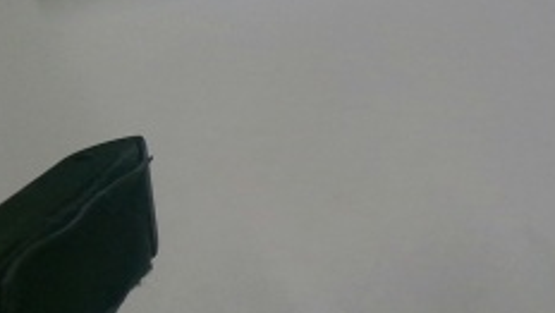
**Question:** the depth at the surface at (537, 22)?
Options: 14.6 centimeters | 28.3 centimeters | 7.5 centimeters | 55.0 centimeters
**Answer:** 28.3 centimeters

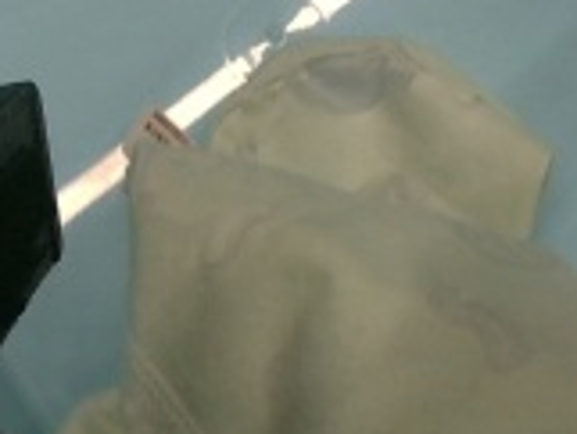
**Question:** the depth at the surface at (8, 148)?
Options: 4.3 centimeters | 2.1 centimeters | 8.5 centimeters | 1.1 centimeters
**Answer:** 8.5 centimeters

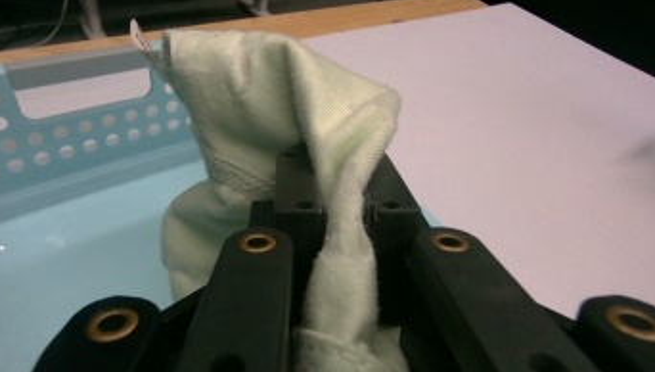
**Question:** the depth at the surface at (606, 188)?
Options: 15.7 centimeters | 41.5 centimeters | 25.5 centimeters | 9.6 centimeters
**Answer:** 41.5 centimeters

